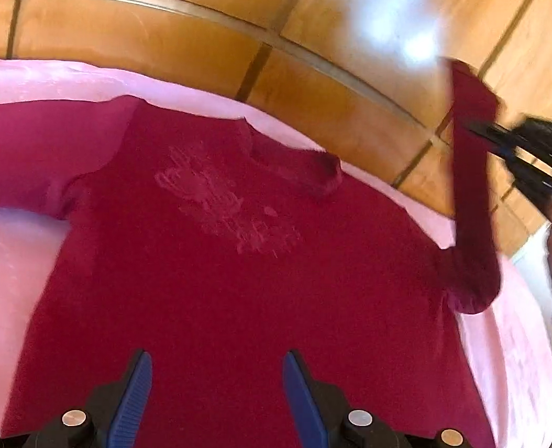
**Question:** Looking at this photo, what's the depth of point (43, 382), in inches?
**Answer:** The depth is 4.1in.

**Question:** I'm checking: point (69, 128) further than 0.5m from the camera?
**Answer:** No

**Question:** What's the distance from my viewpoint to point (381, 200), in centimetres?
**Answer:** It's roughly 41.9cm from the lens.

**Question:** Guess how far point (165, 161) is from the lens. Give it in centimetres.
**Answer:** Maybe 26.0cm.

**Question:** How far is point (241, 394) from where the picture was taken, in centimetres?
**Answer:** Its depth is about 15.7cm.

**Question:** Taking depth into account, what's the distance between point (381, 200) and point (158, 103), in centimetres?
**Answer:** Close to 31.3cm.

